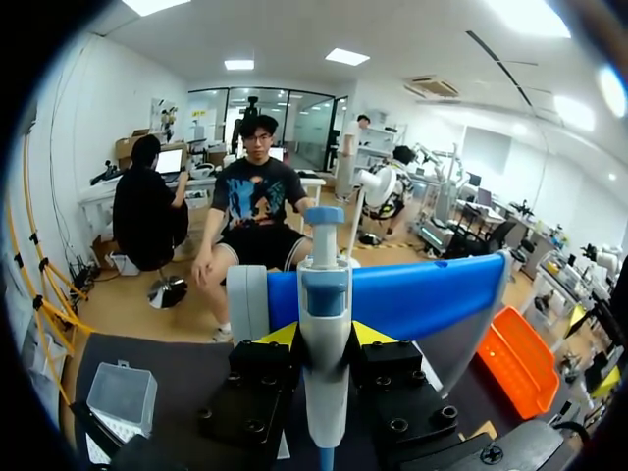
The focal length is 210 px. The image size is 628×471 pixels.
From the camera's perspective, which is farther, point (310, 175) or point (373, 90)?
point (373, 90)

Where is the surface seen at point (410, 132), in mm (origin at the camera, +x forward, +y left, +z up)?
(4252, -2135, 2765)

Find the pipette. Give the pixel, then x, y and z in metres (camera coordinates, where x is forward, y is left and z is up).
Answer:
[326, 286], at (0.083, -0.001, -0.016)

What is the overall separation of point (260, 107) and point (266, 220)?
191.24 inches

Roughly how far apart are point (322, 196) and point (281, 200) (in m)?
2.71

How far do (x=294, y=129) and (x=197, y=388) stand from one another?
18.900 ft

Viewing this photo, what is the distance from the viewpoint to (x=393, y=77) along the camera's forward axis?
282.5cm

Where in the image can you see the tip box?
[122,398]

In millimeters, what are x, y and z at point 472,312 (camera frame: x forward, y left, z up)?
(177, -163, -73)

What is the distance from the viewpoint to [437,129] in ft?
14.20

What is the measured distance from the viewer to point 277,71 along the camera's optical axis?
3372 mm

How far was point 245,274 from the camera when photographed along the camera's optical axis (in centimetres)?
10.2

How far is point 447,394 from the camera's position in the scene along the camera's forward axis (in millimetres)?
263

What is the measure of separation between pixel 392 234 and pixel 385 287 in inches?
101.13

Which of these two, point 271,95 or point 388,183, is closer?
point 388,183

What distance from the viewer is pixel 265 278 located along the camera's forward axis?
10.3cm

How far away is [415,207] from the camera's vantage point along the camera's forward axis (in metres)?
3.99

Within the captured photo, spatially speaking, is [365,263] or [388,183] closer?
[388,183]

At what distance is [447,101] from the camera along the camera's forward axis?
3.02 meters
